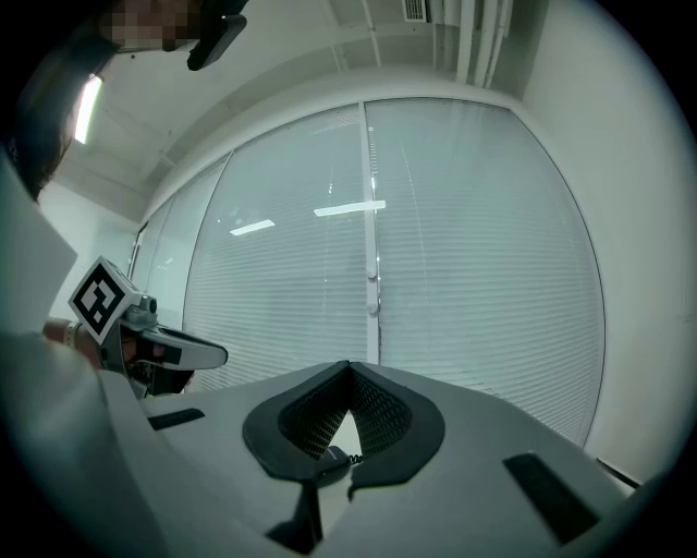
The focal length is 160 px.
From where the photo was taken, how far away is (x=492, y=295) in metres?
0.41

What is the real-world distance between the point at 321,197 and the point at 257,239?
0.34 m

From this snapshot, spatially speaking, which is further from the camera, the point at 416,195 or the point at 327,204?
the point at 327,204

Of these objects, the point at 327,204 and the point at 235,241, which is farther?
the point at 235,241

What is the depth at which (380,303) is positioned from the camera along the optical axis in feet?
1.61

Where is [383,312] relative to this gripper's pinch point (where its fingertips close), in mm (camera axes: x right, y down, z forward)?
(110, 50, 376)

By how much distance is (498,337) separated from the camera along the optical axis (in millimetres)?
377

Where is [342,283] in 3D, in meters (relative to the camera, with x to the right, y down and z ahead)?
(-0.023, 0.019, 0.532)

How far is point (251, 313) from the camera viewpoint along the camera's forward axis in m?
0.59

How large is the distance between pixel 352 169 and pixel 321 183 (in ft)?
0.48

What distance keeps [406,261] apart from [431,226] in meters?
0.15

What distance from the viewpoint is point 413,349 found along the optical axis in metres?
0.44

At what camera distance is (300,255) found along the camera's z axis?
0.59 meters

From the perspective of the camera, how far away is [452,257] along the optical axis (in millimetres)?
468

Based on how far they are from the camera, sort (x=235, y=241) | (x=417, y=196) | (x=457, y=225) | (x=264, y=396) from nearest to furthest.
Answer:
(x=264, y=396) < (x=457, y=225) < (x=417, y=196) < (x=235, y=241)

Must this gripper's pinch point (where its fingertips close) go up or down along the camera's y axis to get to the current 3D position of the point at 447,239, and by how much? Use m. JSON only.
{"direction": "up", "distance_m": 0.180}

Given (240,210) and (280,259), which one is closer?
(280,259)

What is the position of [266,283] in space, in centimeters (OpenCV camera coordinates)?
(-32.4, 2.2, 60.0)

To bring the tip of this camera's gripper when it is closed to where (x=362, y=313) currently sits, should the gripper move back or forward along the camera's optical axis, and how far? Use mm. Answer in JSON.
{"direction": "forward", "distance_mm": 390}

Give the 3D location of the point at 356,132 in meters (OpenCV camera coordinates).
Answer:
(0.037, -0.770, 0.701)

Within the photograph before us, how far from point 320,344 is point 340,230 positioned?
1.307 ft

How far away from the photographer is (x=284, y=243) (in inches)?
24.44

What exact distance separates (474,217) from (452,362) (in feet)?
1.58

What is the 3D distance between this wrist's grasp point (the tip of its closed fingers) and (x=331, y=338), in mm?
420

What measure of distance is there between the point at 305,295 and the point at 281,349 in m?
0.21

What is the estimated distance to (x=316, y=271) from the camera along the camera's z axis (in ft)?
1.85

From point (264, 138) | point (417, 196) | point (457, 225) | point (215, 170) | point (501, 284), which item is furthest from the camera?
point (215, 170)
